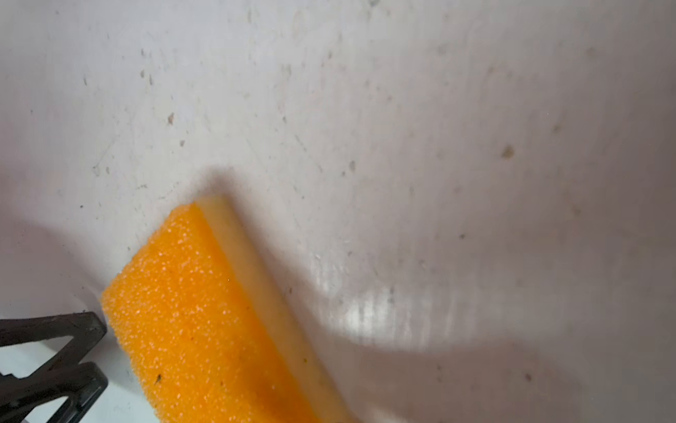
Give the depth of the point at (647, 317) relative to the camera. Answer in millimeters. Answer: Maybe 82 millimeters.
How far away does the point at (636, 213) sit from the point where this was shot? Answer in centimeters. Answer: About 8.0 centimeters.
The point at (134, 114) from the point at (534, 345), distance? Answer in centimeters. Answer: Approximately 14.1 centimeters.
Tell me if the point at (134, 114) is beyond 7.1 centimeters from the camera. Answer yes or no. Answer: Yes
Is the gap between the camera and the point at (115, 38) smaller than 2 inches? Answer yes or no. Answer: No
